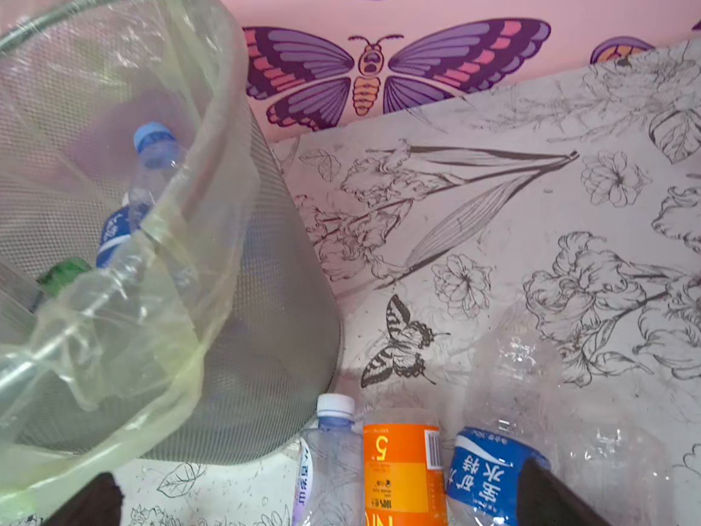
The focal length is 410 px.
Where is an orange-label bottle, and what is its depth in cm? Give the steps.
Position in the image: (407, 524)
Edges: (366, 492), (444, 489)
Size in pixels = sqrt((444 - 366)**2 + (492 - 489)**2) = 78 px
True size ~ 5.4 cm
Depth = focal length * true size / size in pixels = 410 * 5.4 / 78 = 28.4 cm
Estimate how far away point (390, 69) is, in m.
0.493
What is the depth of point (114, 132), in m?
0.329
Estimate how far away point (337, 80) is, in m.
0.508
